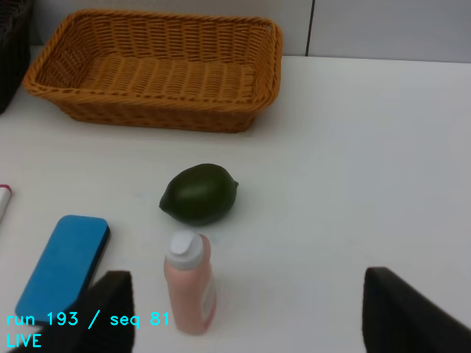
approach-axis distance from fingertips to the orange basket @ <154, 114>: 15.6 inches
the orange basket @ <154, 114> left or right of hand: Left
